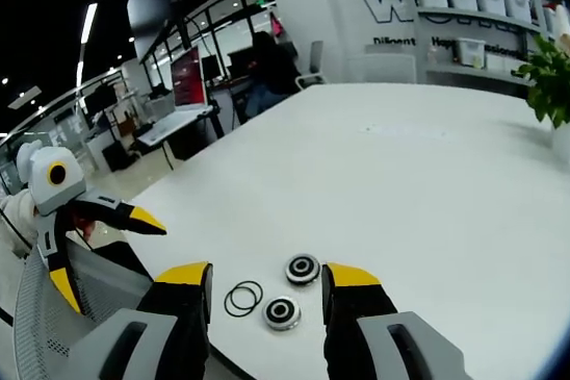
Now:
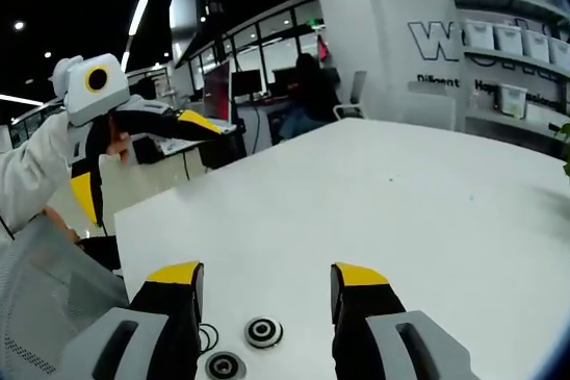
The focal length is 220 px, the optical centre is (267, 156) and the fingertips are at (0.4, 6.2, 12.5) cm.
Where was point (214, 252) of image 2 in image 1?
[217, 226]
